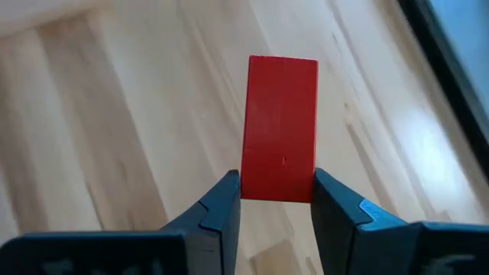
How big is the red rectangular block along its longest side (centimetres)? Around 6 cm.
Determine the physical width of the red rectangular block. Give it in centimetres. Around 3 cm.
